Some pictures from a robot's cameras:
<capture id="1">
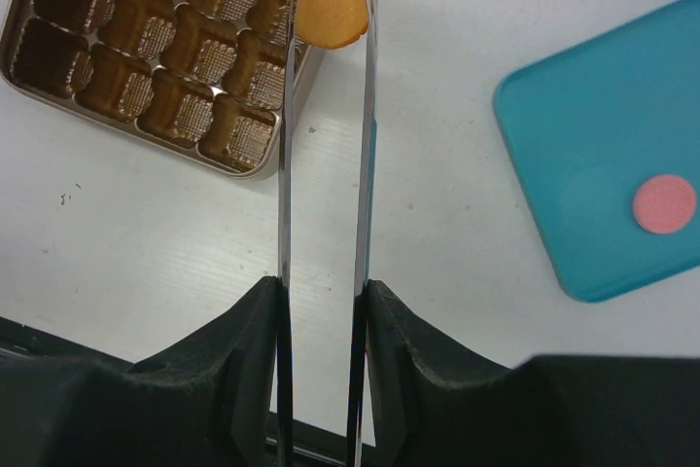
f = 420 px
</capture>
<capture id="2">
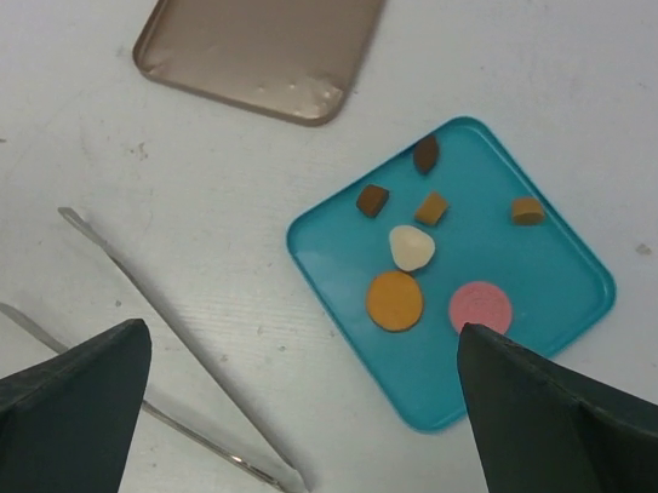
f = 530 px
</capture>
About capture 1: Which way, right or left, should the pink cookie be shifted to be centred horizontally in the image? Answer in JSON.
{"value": "left"}
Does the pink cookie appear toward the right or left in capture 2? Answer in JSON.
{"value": "right"}
